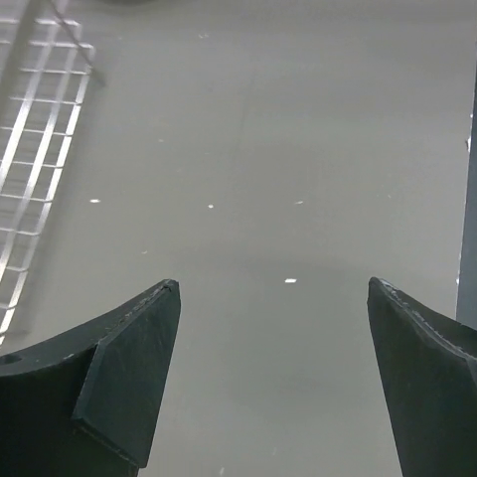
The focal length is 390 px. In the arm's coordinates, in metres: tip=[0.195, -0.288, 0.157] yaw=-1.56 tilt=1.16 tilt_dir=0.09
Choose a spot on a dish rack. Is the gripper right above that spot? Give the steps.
Dish rack: at (20, 70)
Where the gripper would land: (310, 318)
Offset right in the image ≈ -0.279 m
Offset up in the image ≈ 0.246 m
Image right, in the arm's axes = (cos(yaw), sin(yaw)) = (cos(-1.56), sin(-1.56)) = (0.011, -1.000)
Image up, in the arm's axes = (-sin(yaw), cos(yaw)) = (1.000, 0.011)
Move = offset right × image right + offset up × image up = -0.279 × (0.011, -1.000) + 0.246 × (1.000, 0.011) = (0.243, 0.282) m
New position = tip + move = (0.195, -0.288) + (0.243, 0.282) = (0.438, -0.006) m
Length of the move = √(0.243² + 0.282²) = 0.372 m
Lined up (within 0.02 m)? 0.372 ≥ 0.02, so no
